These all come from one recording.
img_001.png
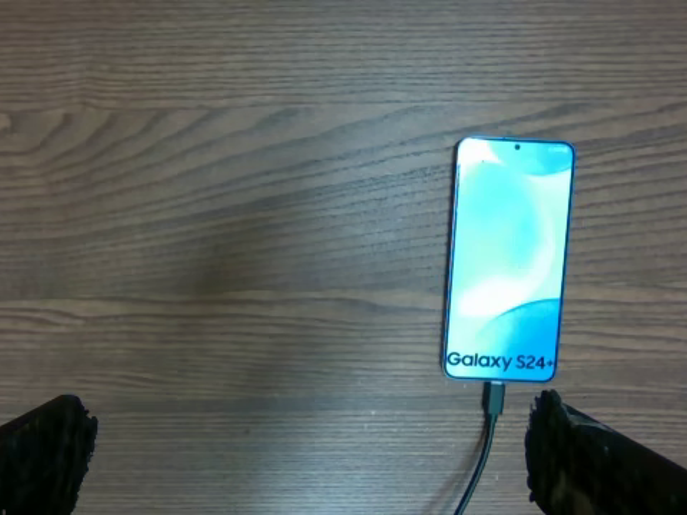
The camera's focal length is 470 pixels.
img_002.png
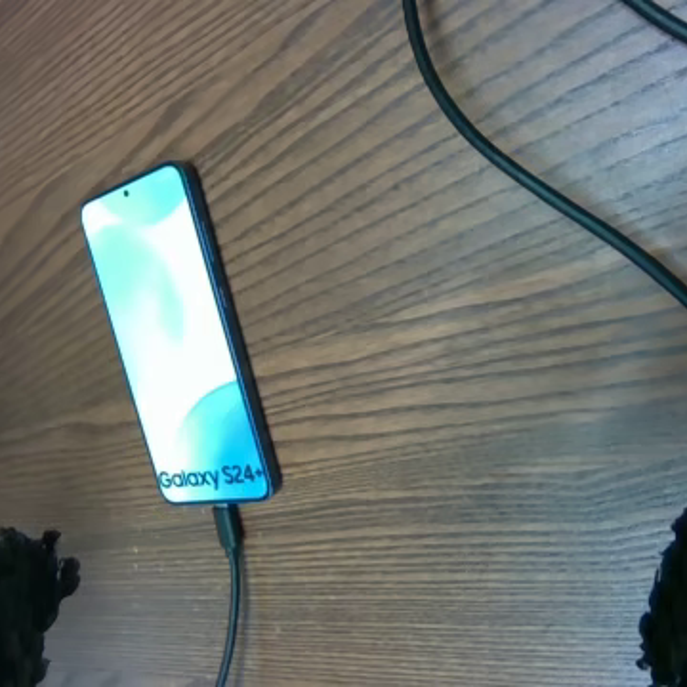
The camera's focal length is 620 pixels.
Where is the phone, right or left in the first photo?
right
